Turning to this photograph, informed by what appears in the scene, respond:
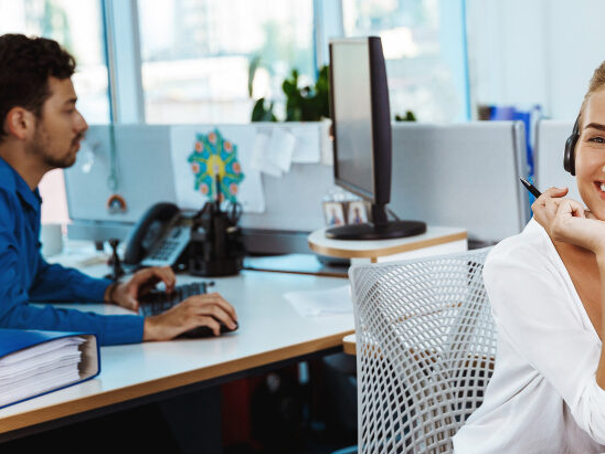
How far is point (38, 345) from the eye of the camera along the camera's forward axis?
5.46 ft

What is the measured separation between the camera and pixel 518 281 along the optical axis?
1.33m

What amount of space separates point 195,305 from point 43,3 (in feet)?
8.28

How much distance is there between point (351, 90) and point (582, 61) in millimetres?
3717

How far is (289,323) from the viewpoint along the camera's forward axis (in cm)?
210

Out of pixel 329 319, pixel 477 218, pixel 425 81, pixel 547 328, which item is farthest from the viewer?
pixel 425 81

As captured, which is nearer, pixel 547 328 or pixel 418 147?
pixel 547 328

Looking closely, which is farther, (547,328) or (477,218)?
(477,218)

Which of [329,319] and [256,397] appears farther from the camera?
[256,397]

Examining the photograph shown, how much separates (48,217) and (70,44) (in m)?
0.95

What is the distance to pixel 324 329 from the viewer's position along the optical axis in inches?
79.6

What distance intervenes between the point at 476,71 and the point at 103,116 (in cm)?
228

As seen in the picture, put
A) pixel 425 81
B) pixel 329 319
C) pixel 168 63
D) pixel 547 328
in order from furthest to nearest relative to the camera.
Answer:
pixel 425 81
pixel 168 63
pixel 329 319
pixel 547 328

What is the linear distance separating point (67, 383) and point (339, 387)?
5.93 feet

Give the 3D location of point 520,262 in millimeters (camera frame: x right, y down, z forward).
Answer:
(283, 46, 1336)

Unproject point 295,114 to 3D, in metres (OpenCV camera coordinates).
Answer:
(-0.02, -0.32, 2.91)

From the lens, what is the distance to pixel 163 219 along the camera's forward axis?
2965 millimetres

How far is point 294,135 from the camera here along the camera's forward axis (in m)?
2.84

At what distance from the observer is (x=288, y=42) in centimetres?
511

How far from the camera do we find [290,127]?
9.32ft

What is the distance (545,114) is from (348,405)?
9.54ft

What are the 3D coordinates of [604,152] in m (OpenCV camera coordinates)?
(0.41, -0.10, 1.39)

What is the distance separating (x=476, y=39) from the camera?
575cm
